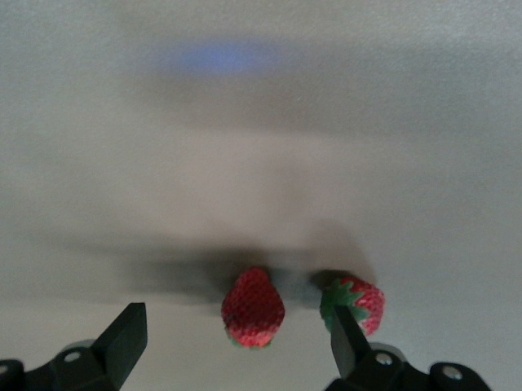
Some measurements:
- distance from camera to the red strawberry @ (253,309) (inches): 5.8
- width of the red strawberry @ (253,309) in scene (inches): 1.1
